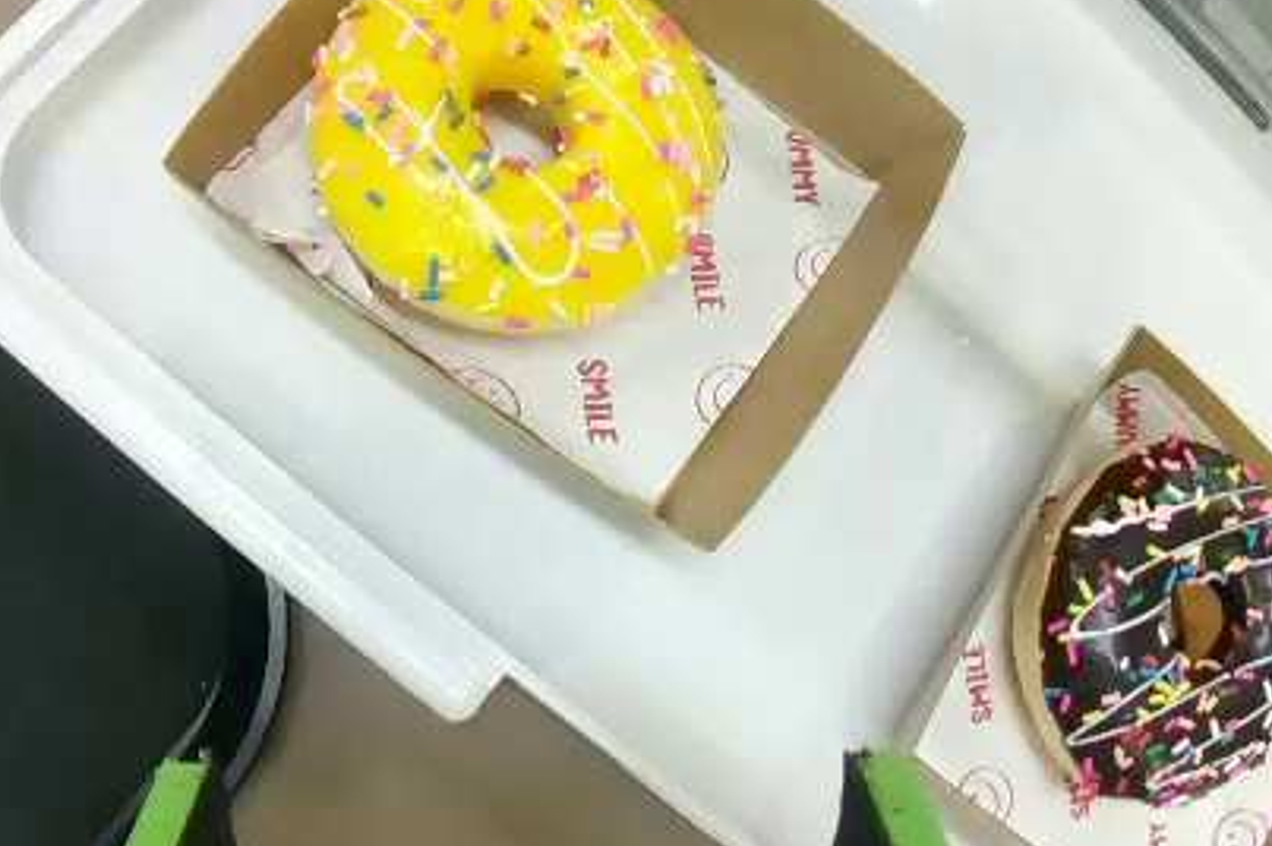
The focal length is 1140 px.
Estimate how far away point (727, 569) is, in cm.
26.2
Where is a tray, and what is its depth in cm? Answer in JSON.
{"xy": [724, 673], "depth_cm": 25.7}
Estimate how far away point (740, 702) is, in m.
0.26
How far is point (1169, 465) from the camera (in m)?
0.25
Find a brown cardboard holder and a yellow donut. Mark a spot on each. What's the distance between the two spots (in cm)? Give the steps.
Brown cardboard holder: pixel (828, 80), depth ≈ 27.0 cm
Yellow donut: pixel (500, 244), depth ≈ 23.1 cm
Offset in the image plane ≈ 9.7 cm
Depth offset = 27.0 - 23.1 = 3.9 cm
Straight-line distance = sqrt(offset in the image plane^2 + depth offset^2) = sqrt(9.7^2 + 3.9^2) = 10.5 cm
